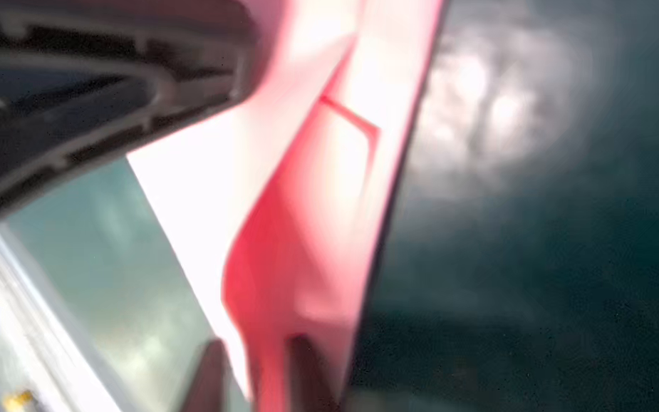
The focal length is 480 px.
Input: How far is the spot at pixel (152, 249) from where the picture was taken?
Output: 12.7 cm.
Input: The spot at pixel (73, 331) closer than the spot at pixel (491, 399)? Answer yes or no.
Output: no
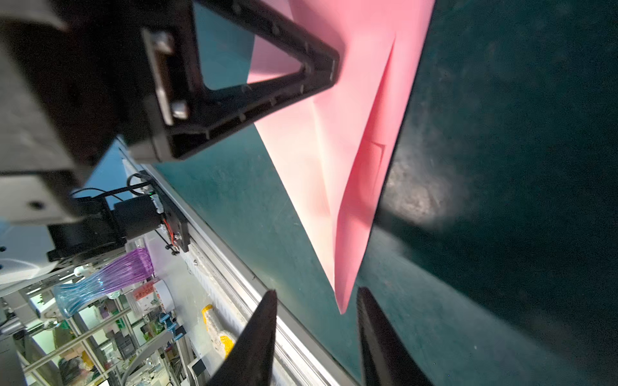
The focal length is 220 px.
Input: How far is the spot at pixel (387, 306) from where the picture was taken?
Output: 12.3 cm.
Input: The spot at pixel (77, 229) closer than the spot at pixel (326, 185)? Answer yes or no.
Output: no
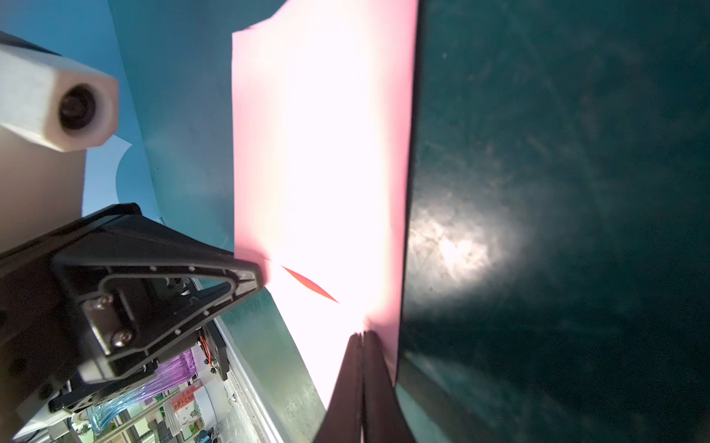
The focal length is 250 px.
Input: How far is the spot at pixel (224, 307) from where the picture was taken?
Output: 13.6 cm.
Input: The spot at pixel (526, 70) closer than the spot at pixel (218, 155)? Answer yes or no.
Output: yes
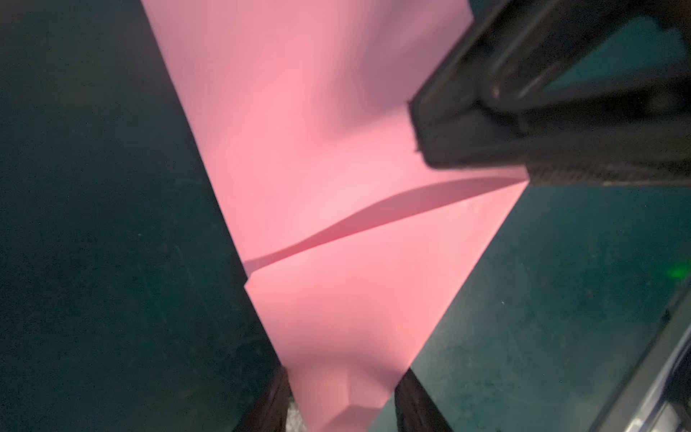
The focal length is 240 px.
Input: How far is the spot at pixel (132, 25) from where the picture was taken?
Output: 8.8 cm.
